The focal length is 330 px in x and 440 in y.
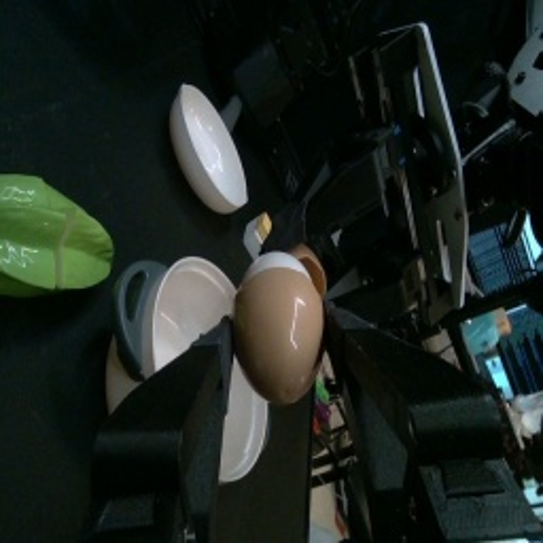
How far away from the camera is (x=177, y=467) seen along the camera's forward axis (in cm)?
6.9

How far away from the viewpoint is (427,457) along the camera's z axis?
0.234 feet

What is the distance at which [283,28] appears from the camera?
0.489 meters

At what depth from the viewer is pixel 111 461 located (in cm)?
6.9

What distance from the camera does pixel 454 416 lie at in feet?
0.238

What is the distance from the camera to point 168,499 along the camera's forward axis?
6.9 cm

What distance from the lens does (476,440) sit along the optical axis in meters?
0.072

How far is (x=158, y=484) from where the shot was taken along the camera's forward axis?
0.226 feet
